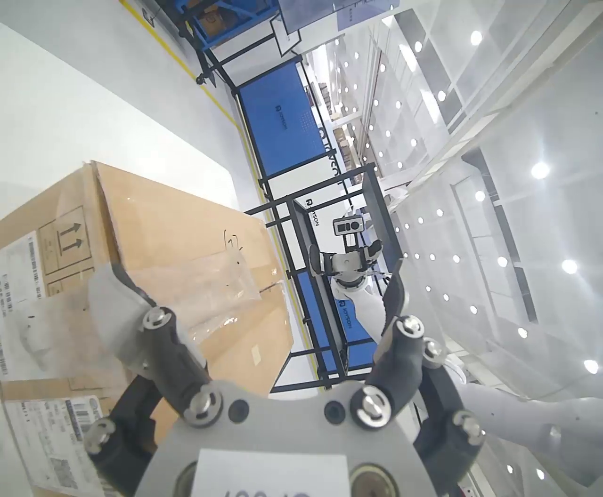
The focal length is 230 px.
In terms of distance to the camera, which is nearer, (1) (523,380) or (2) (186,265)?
(2) (186,265)

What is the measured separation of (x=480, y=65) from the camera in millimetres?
3183

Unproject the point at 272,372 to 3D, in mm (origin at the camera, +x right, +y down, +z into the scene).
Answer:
(-21, 158, 295)

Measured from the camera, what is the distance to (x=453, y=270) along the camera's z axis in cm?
520.8

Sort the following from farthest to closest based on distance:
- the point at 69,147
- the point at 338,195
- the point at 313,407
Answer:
the point at 338,195 > the point at 69,147 > the point at 313,407

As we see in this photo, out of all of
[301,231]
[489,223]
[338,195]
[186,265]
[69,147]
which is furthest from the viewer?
[489,223]

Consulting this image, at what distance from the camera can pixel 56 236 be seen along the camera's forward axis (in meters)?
0.127

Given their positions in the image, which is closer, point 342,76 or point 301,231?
point 301,231

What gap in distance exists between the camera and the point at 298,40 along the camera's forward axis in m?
2.504

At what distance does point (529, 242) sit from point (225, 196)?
5309 mm

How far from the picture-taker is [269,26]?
8.386 ft

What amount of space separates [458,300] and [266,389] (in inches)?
250.44

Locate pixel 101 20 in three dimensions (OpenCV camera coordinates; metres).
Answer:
(-1.119, -1.394, 1.170)

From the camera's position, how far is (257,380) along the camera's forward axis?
25.2 centimetres

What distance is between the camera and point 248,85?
3.342 metres

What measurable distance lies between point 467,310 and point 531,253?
179.1cm

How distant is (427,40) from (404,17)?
0.549 m

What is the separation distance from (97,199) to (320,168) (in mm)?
3237

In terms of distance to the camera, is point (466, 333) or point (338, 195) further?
point (466, 333)

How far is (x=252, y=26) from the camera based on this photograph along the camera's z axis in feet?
8.211

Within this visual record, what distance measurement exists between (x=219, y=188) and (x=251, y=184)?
8.026 feet

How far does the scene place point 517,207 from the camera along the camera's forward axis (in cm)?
379.2

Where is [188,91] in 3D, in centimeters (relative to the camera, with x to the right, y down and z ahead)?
(-92.7, -150.3, 202.7)
